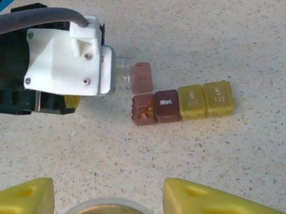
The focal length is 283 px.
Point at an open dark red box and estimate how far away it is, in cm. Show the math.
Position in the image: (142, 109)
Edge pixels: (141, 95), (144, 124)
Size in the image = √((144 − 141)² + (124 − 95)²) = 29 px
Physical size ≈ 3.7 cm
Distance = focal length × physical size ÷ size in the image = 283 × 3.7 ÷ 29 = 36.1 cm
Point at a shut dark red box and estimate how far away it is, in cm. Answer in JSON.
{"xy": [167, 105], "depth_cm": 33.3}
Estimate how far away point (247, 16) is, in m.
0.42
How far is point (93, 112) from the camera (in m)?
0.40
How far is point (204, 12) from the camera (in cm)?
46.1
